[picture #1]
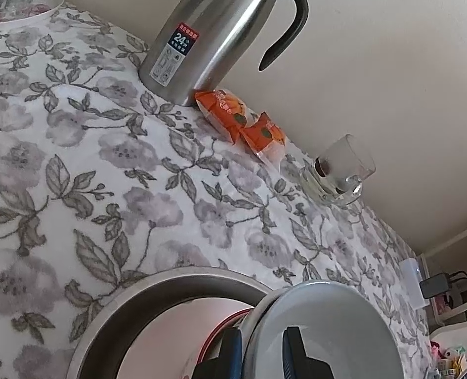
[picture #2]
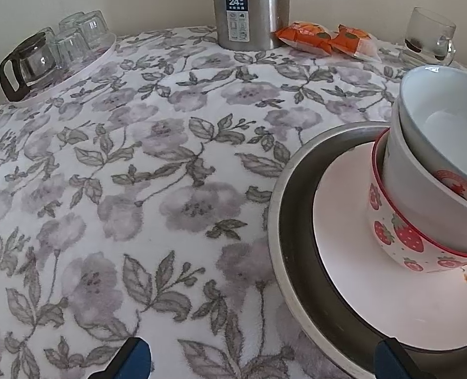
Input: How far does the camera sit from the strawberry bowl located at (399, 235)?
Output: 16.1 cm
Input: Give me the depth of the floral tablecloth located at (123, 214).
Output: 29.1 cm
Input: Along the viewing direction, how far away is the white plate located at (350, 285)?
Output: 17.0 cm
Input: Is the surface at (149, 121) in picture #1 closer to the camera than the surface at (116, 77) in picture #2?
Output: Yes
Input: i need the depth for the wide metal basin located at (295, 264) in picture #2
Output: 17.9 cm
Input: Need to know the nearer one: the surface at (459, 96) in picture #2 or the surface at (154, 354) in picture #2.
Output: The surface at (459, 96) in picture #2
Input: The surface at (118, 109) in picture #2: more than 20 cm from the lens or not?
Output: Yes
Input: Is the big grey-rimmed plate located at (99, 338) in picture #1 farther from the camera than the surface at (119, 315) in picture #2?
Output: No
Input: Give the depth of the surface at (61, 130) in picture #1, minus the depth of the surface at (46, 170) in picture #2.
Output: -5.3 cm
